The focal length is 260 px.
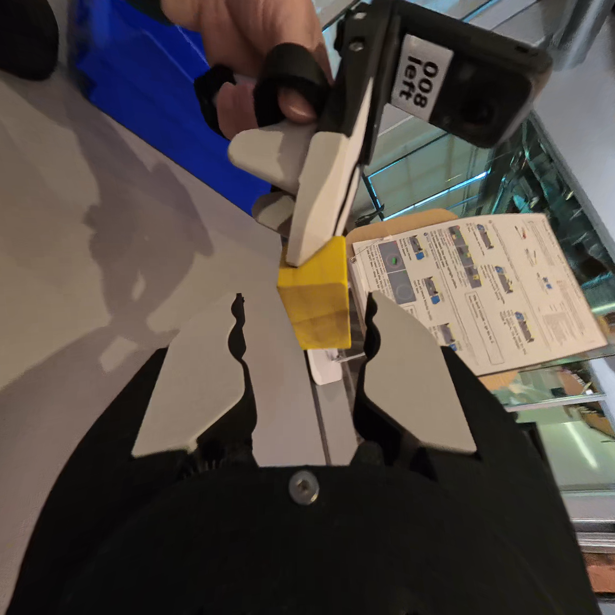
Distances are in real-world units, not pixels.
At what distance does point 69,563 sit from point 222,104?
19.9 centimetres

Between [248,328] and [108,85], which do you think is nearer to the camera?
[108,85]

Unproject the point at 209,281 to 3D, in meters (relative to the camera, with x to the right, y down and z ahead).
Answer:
(-0.126, -0.034, 0.333)

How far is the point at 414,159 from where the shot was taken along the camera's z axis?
4.090 meters

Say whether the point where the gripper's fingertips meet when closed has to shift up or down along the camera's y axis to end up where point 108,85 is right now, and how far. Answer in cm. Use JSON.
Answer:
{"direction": "up", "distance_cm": 20.4}

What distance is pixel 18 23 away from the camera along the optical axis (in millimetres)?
206

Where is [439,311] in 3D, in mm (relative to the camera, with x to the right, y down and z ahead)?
(233, 7, 456)

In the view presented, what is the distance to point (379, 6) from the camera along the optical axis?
0.373ft

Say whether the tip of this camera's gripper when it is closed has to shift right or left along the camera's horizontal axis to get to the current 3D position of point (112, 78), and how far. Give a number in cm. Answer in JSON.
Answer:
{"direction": "left", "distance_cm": 17.9}

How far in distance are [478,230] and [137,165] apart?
0.555 meters

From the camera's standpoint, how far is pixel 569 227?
2.980 meters

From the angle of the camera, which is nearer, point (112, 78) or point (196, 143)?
point (112, 78)

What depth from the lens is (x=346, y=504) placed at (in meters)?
0.048

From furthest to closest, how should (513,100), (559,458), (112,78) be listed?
(559,458)
(112,78)
(513,100)

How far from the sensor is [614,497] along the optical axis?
2706mm

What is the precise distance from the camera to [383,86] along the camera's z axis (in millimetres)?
135

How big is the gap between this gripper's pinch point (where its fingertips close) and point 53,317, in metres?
0.183

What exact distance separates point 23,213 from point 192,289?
14.4cm

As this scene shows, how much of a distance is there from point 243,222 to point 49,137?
25.6cm

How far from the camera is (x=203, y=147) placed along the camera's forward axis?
323 mm

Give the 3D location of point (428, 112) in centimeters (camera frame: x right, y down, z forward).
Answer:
(8.0, -12.8, 17.0)

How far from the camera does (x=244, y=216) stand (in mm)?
461

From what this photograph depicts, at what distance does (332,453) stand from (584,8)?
3568mm

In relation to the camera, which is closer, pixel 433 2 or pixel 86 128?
pixel 86 128

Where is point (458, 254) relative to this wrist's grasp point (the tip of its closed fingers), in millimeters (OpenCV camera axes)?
(282, -92, 334)

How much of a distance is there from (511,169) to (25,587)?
17.143 ft

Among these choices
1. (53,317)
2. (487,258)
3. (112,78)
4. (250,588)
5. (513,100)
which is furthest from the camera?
(487,258)
